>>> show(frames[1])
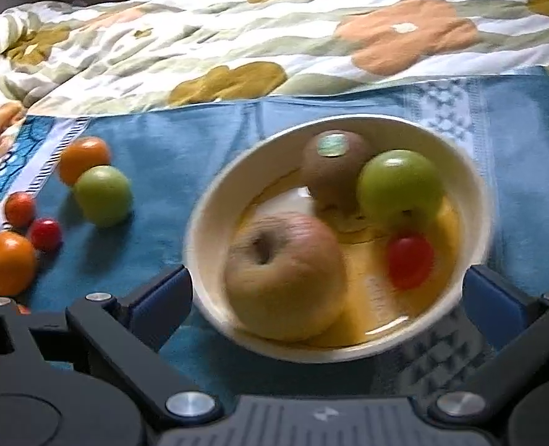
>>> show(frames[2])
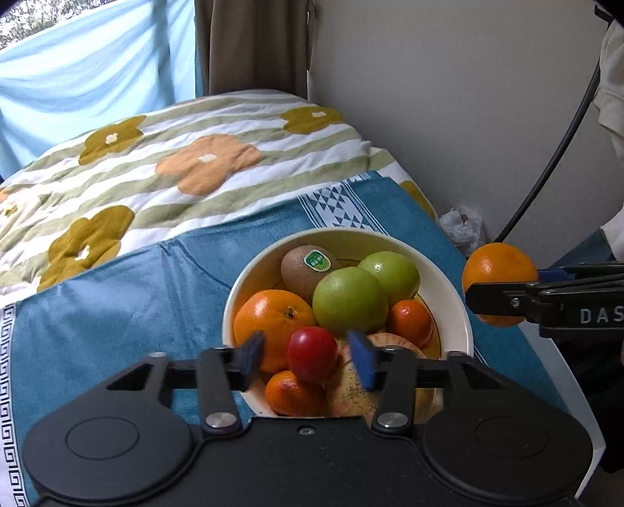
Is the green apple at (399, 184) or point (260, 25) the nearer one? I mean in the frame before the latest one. the green apple at (399, 184)
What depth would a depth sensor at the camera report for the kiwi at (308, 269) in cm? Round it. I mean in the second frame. roughly 23 cm
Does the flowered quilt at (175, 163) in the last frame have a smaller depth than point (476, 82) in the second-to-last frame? nope
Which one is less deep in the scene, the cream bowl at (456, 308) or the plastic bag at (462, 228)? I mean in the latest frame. the cream bowl
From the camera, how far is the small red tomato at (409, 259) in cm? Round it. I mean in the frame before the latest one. roughly 26 cm
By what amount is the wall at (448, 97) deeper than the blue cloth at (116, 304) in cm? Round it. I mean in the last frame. roughly 42 cm
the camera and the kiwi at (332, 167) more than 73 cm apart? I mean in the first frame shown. nope
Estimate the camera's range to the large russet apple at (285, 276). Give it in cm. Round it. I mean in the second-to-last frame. roughly 23 cm
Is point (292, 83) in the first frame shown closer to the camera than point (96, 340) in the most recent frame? nope
